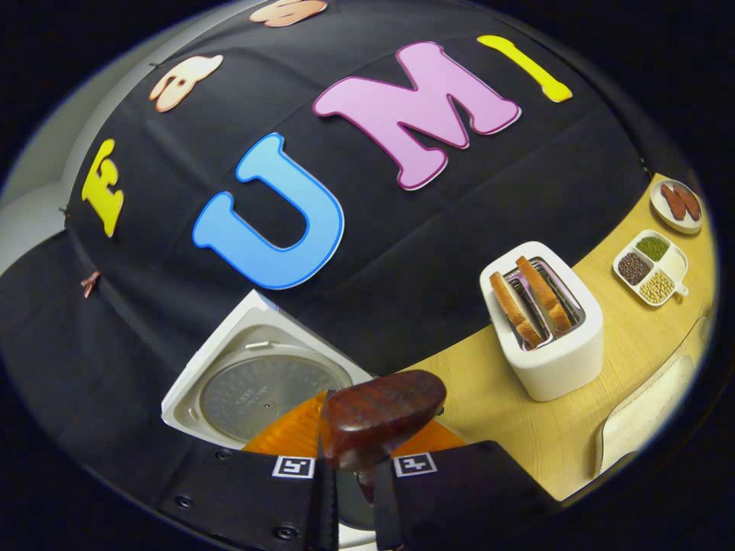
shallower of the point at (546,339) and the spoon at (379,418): spoon at (379,418)
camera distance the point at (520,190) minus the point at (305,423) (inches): 12.1
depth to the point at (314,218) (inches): 17.2
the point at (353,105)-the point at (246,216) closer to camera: point at (353,105)
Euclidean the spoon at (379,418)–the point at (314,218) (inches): 16.7
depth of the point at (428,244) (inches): 18.1
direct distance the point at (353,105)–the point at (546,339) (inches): 19.9
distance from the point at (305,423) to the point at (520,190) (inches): 21.3
